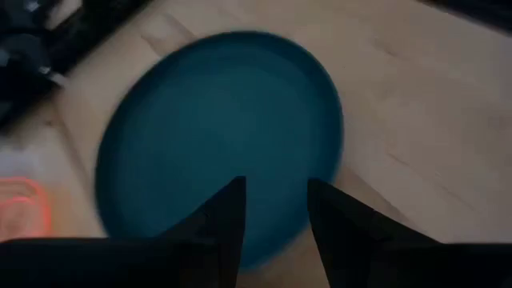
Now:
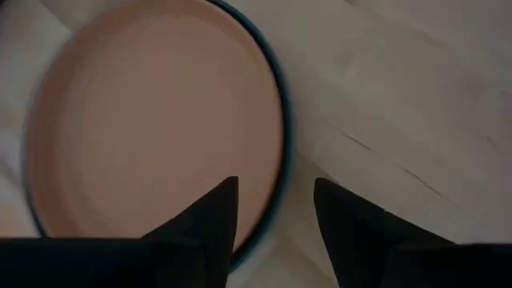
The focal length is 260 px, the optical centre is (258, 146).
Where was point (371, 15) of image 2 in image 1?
[403, 52]
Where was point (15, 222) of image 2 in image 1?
[70, 191]
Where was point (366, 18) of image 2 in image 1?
[399, 54]
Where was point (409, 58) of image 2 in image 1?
[435, 84]
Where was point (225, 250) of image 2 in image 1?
on the gripper
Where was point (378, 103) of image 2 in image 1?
[408, 116]
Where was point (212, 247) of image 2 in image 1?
on the gripper
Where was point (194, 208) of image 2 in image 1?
on the gripper
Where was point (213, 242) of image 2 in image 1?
on the gripper
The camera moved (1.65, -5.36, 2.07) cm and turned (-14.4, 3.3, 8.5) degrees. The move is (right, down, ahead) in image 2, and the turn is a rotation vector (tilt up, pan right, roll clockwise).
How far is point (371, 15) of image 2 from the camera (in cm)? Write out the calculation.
Same point in image 1: (403, 52)
Lens distortion: small
Without the rotation = (403, 52) rotated by (14.4, -3.3, -8.5) degrees = (381, -50)
Shift in y = -50 - 15 = -65 px
Pixels from centre = -50 - 146 = -196 px
Depth = (focal length * move down - pixels from centre * move ahead) / shift = (260 * (-5.36) - (-196) * 2.07) / (-65) = (-1393.6 - (-405.72)) / (-65) = -987.88 / (-65) = 15.2 cm
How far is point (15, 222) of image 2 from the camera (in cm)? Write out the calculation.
Same point in image 1: (70, 191)
Lens distortion: small
Without the rotation = (70, 191) rotated by (14.4, -3.3, -8.5) degrees = (56, 155)
Shift in y = 155 - 222 = -67 px
Pixels from centre = 155 - 146 = 9 px
Depth = (focal length * move down - pixels from centre * move ahead) / shift = (260 * (-5.36) - 9 * 2.07) / (-67) = (-1393.6 - 18.63) / (-67) = -1412.23 / (-67) = 21.1 cm
